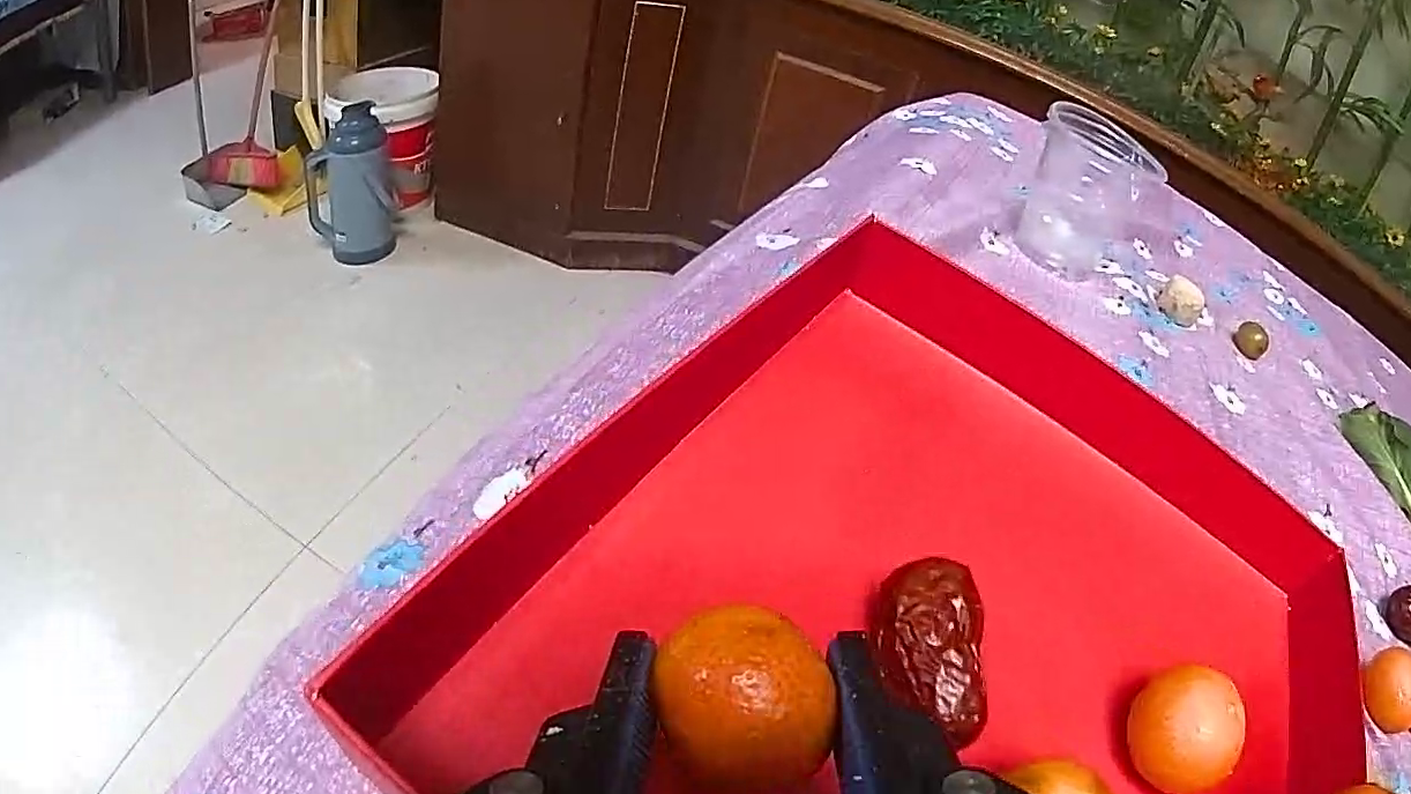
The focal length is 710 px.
What's farther from the viewpoint: the red date or the red tray? Answer: red tray
What depth does the camera see the tangerine at in centimeters? Leave out the unit. Answer: 9.8
Let me check the distance from the red tray at (977, 289) to the tangerine at (743, 692). Answer in centimeters. Leave out the unit. Answer: 18.9
